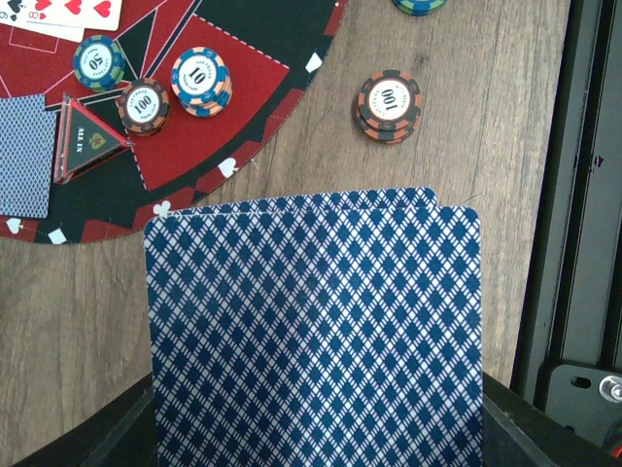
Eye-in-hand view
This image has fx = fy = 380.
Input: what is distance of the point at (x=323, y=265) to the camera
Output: 2.6 in.
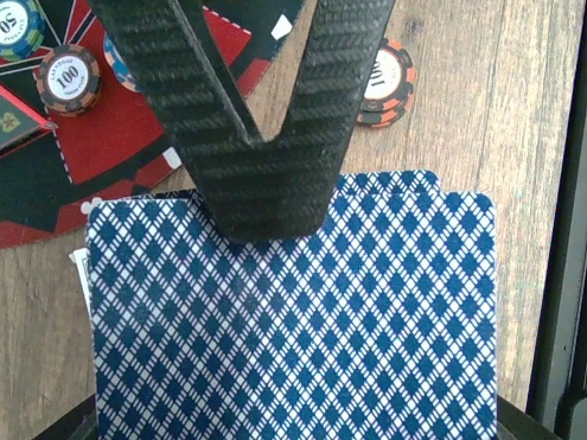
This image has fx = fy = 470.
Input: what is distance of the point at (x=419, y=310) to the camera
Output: 2.6 in.
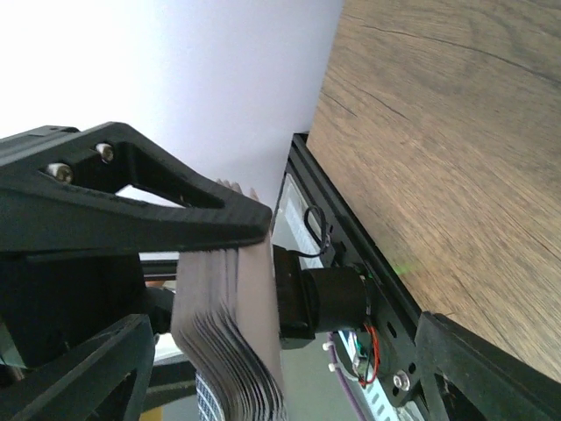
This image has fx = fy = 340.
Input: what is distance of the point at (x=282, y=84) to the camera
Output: 20.1 in.
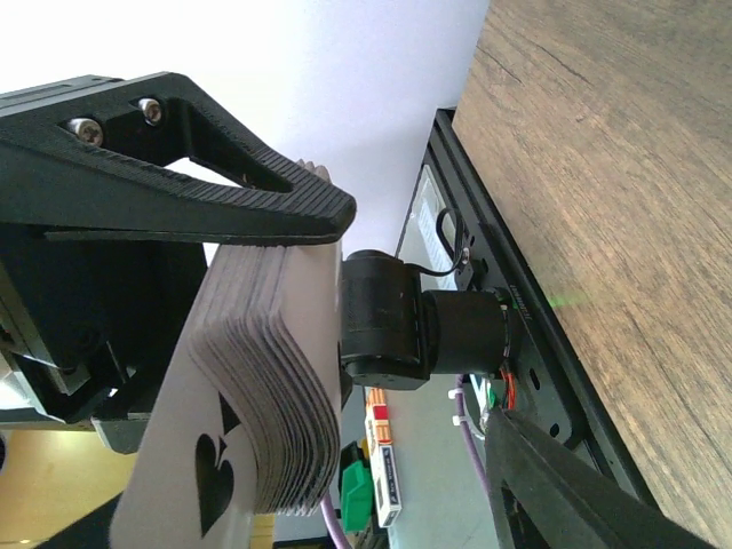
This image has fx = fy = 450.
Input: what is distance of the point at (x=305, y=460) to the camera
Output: 3.6 in.
